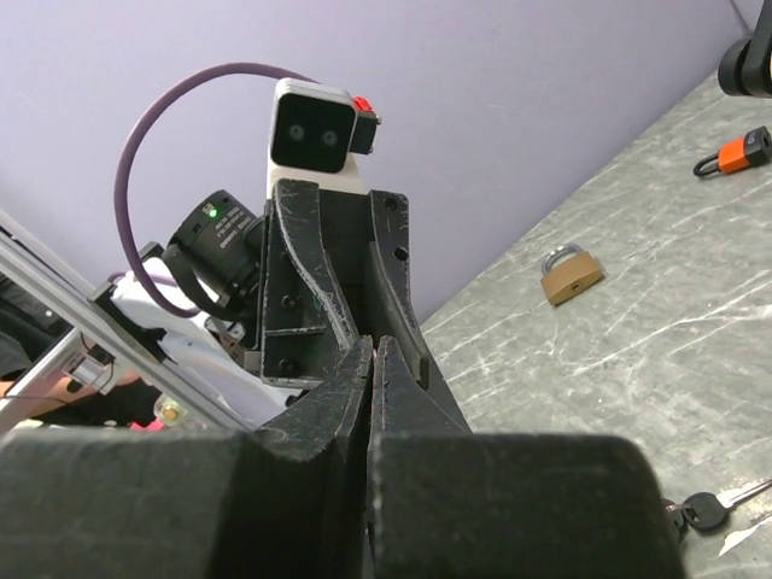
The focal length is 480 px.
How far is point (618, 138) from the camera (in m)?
0.747
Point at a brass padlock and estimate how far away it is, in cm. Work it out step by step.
Pixel: (563, 280)
Edges: (541, 285), (593, 257)
Span in pixels = √((593 − 541)² + (285 − 257)²) = 59 px
Physical span ≈ 6.7 cm
Depth = focal length × physical span ÷ span in pixels = 480 × 6.7 ÷ 59 = 54.5 cm
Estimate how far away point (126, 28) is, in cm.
60.5
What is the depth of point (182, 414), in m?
0.798
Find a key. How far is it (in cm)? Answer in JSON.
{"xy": [706, 512], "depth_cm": 29.3}
